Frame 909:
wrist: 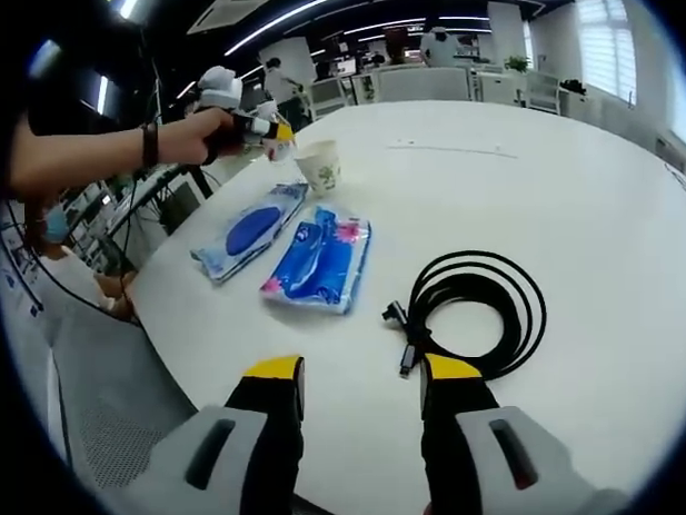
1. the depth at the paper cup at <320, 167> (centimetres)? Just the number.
34
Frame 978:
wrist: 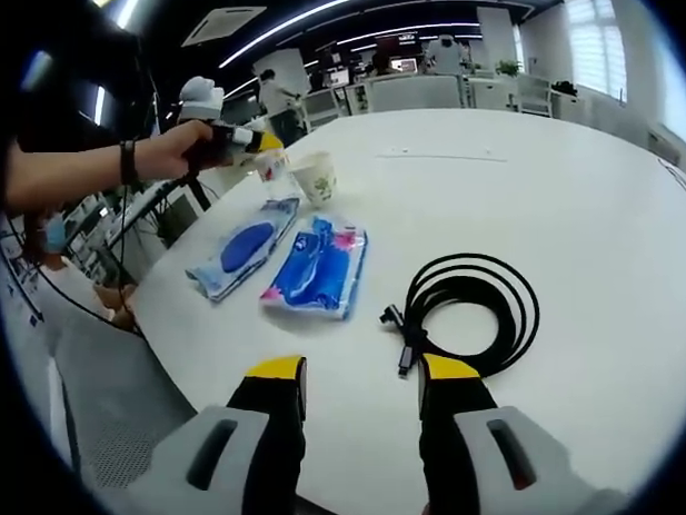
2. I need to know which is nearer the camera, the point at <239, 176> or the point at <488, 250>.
point at <488, 250>
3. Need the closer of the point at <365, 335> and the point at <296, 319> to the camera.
point at <365, 335>
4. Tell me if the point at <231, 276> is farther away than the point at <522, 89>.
Nope
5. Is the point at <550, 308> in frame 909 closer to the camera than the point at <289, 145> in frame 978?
Yep
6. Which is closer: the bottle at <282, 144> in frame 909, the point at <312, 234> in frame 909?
point at <312, 234> in frame 909
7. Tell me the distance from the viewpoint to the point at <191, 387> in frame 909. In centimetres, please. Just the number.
19
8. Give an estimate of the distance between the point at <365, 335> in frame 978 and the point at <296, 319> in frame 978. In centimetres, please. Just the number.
8
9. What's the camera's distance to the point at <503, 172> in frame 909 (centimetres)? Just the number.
31
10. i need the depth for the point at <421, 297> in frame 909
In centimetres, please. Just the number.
19
